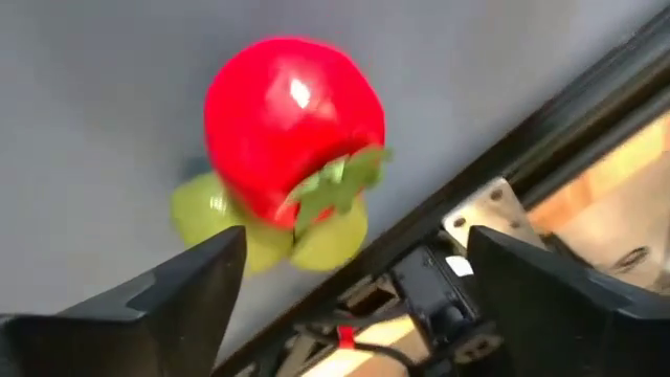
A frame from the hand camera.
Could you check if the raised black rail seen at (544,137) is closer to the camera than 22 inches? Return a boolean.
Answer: true
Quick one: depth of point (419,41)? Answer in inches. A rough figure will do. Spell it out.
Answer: seven inches
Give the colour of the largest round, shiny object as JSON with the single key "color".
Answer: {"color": "red"}
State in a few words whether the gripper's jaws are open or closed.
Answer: Open, with the jaws apart
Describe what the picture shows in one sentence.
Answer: A shiny red tomato-like object with a green leafy top rests by yellow-green rounded objects on a grey surface, next to a black rail and some mechanical parts, with dark gripper jaws at the bottom of the view.
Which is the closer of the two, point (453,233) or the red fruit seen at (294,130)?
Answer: the red fruit seen at (294,130)
